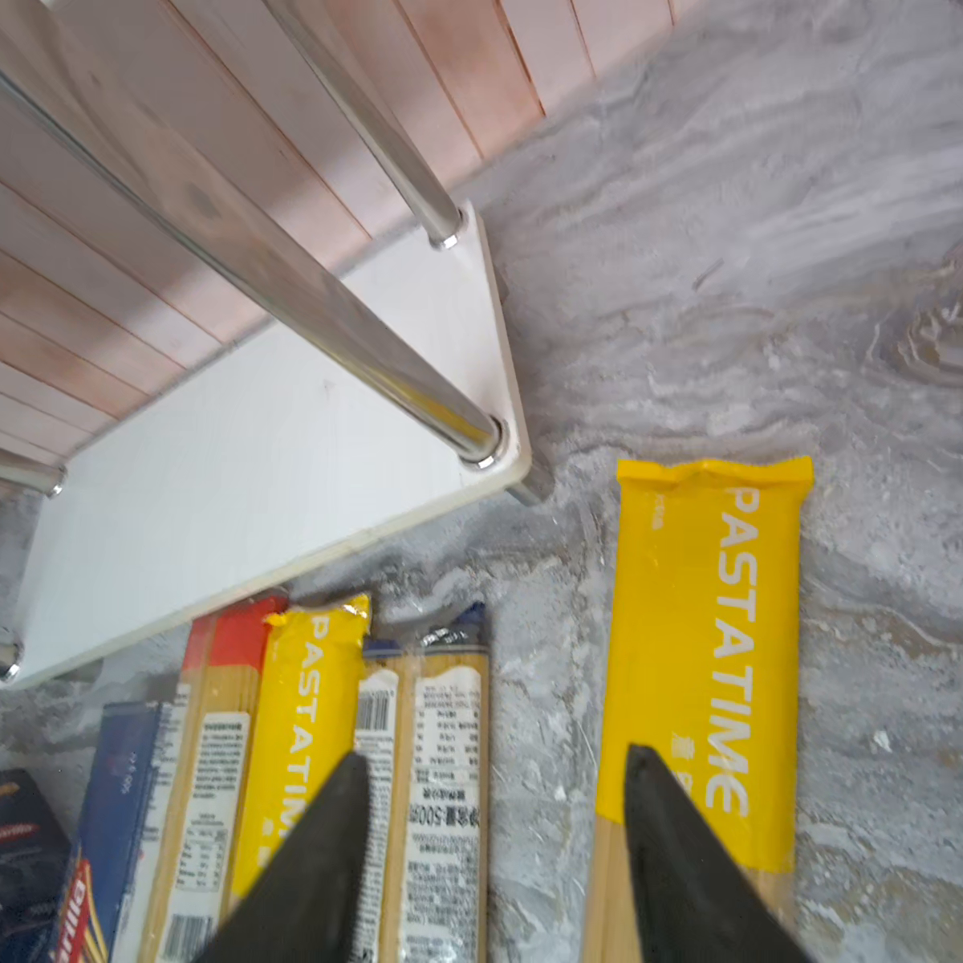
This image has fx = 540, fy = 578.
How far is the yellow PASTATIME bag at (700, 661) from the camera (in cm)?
23.3
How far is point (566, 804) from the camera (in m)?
0.270
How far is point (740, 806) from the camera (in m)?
0.215
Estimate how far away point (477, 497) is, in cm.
29.0
